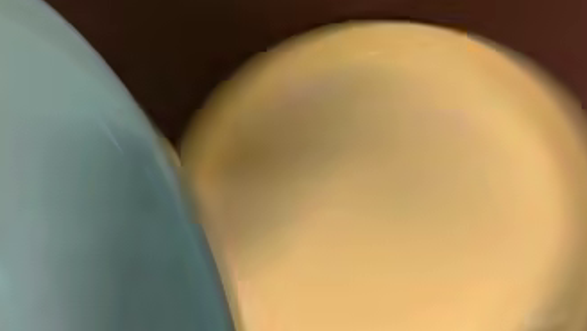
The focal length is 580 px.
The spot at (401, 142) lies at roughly 11 inches from the camera.
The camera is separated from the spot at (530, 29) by 11 inches.
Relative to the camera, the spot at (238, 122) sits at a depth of 12 inches.
